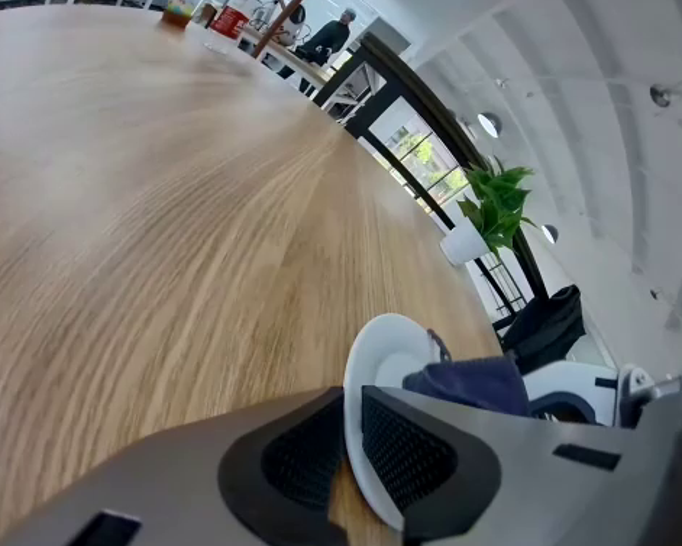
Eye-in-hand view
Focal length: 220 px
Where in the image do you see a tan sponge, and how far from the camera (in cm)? not found
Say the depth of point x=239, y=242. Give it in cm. about 11.7cm
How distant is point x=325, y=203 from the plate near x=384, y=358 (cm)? about 15.3cm
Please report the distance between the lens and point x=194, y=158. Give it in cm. about 12.4cm
